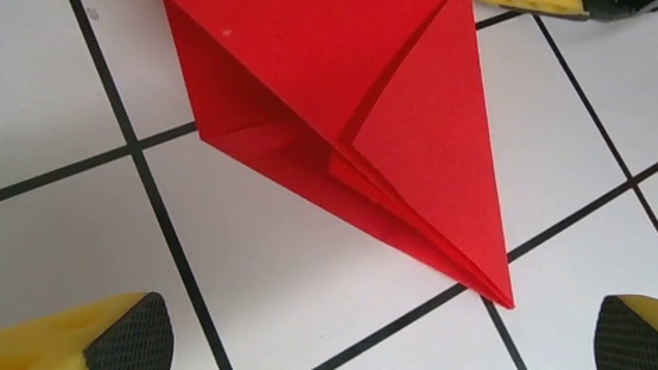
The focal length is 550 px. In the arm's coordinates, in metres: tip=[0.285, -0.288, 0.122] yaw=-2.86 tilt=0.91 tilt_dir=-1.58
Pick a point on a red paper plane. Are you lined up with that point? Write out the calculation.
Red paper plane: at (324, 25)
Going straight down, the gripper lands at: (271, 334)
Offset right in the picture ≈ 0.006 m
Offset up in the picture ≈ 0.104 m
Picture right, in the arm's axes = (cos(yaw), sin(yaw)) = (cos(-2.86), sin(-2.86)) = (-0.961, -0.278)
Picture up, in the arm's axes = (-sin(yaw), cos(yaw)) = (0.278, -0.961)
Move = offset right × picture right + offset up × picture up = 0.006 × (-0.961, -0.278) + 0.104 × (0.278, -0.961) = (0.023, -0.102) m
Target = tip + move = (0.285, -0.288) + (0.023, -0.102) = (0.308, -0.390) m
Length of the move = √(0.023² + (-0.102)²) = 0.105 m
Lined up (within 0.02 m)? 0.105 ≥ 0.02, so no
